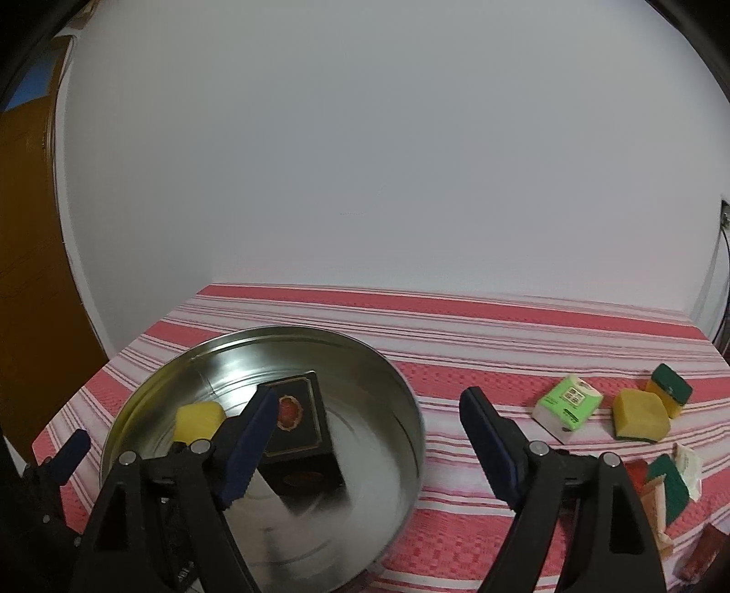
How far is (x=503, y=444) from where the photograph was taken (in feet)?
0.239

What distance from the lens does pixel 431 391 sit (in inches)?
10.77

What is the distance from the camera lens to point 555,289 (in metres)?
0.438

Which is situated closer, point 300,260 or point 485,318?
point 485,318

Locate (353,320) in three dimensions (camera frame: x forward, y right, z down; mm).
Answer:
(408, -20, 8)

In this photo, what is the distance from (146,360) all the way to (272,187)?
351mm

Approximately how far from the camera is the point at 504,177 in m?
0.365

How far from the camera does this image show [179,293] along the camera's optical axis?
606 mm

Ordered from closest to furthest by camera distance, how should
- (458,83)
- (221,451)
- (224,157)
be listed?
(221,451)
(458,83)
(224,157)

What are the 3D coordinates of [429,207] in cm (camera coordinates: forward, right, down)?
(41.6, 9.7, -16.9)

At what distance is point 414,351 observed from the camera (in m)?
0.336

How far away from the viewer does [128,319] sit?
0.721 metres

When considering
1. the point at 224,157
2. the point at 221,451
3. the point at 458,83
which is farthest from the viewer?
the point at 224,157

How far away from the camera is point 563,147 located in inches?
12.21

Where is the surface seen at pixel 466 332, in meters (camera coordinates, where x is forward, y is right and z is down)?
(0.365, 0.132, 0.024)

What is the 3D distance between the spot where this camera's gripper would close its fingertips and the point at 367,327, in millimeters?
260

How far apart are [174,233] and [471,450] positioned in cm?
67.9

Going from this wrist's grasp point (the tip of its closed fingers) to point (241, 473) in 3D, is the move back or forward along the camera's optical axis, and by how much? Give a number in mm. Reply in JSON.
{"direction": "back", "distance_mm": 60}

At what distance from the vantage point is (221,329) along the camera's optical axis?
398 millimetres

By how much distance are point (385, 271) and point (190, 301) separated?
1.314ft

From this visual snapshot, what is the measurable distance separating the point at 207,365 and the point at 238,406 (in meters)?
0.053

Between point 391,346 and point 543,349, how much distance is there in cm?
20.2

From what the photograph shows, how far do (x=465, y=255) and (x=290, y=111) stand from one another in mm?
380

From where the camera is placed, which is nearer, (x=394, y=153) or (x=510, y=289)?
(x=394, y=153)

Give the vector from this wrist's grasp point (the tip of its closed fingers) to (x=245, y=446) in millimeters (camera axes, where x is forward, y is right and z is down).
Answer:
(-53, -40, 5)

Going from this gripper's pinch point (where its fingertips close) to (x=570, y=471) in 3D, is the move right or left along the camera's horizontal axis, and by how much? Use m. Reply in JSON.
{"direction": "right", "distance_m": 0.060}

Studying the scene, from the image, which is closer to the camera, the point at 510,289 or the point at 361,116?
the point at 361,116
